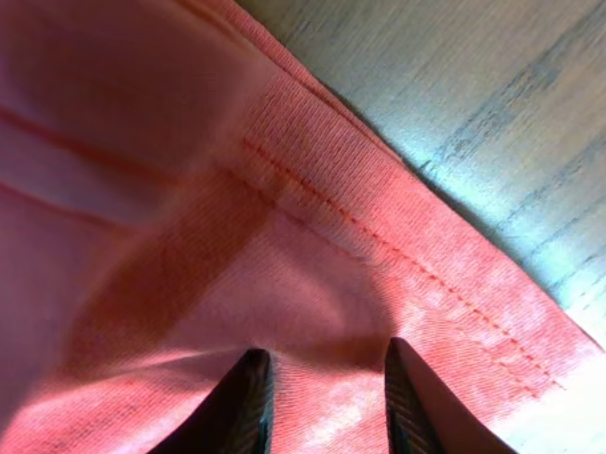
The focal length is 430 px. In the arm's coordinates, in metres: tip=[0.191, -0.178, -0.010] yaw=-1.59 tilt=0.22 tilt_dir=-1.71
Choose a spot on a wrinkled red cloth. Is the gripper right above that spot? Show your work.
Wrinkled red cloth: pixel (167, 217)
Going straight down, the gripper lands at: (320, 363)
Offset right in the image ≈ -0.027 m
Offset up in the image ≈ 0.039 m
Image right, in the arm's axes = (cos(yaw), sin(yaw)) = (cos(-1.59), sin(-1.59)) = (-0.019, -1.000)
Image up, in the arm's axes = (-sin(yaw), cos(yaw)) = (1.000, -0.019)
Move = offset right × image right + offset up × image up = -0.027 × (-0.019, -1.000) + 0.039 × (1.000, -0.019) = (0.040, 0.026) m
Target = tip + move = (0.191, -0.178) + (0.040, 0.026) = (0.231, -0.152) m
Distance to move = √(0.040² + 0.026²) = 0.048 m
Lined up (within 0.02 m)? 0.048 ≥ 0.02, so no
